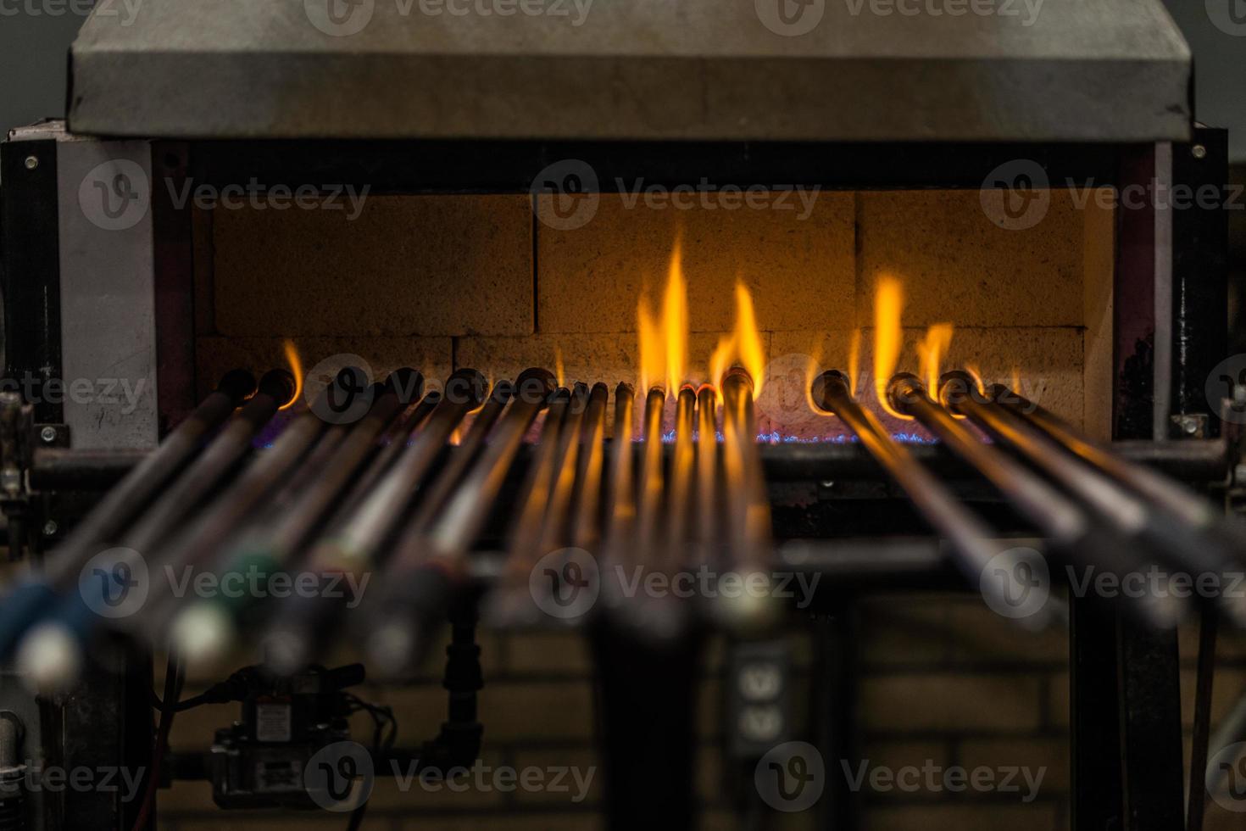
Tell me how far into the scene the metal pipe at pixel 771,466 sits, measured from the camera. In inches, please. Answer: From the lens, the metal pipe at pixel 771,466 is about 46.7 in away.
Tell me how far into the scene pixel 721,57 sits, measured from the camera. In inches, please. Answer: From the lens, pixel 721,57 is about 47.9 in away.
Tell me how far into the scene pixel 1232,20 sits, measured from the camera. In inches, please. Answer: From the lens, pixel 1232,20 is about 67.8 in away.
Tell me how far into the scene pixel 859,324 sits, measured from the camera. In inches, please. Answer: From the lens, pixel 859,324 is about 57.2 in away.
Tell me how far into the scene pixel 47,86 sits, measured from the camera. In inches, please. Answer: From the lens, pixel 47,86 is about 66.6 in away.
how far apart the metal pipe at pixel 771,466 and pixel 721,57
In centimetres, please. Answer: A straight line from the metal pipe at pixel 771,466 to pixel 721,57 would be 28.6 cm long.
